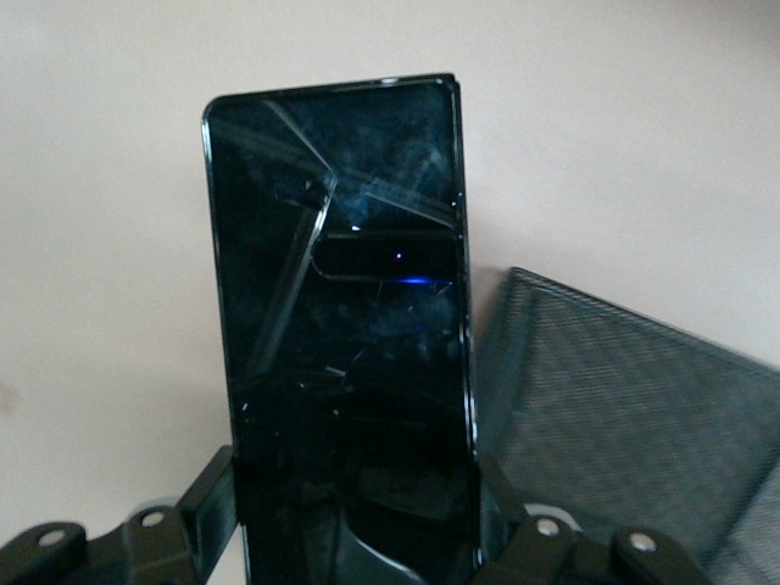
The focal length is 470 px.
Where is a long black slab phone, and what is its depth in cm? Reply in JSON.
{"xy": [340, 355], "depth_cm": 12.5}
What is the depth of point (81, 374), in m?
0.344
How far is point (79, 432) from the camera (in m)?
0.354
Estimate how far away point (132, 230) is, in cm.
32.0
